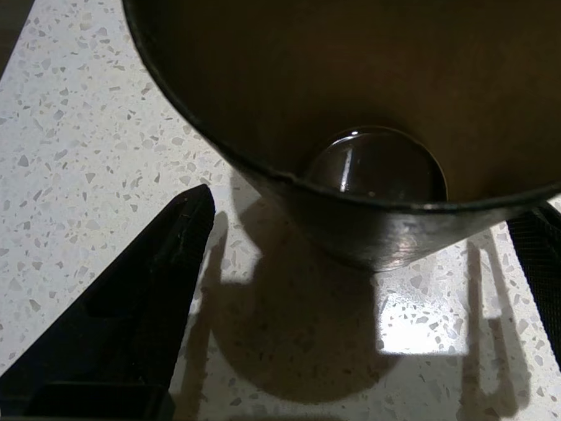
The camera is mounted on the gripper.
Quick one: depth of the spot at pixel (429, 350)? about 5.5 inches
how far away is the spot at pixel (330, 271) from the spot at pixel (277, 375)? about 1.7 inches
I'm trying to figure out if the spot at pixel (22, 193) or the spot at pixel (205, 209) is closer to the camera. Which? the spot at pixel (205, 209)
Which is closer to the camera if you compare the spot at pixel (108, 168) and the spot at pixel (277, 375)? the spot at pixel (277, 375)
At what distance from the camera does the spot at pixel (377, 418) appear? about 5.3 inches
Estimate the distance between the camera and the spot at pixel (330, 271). about 6.0 inches
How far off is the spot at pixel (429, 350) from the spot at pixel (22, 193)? about 7.0 inches
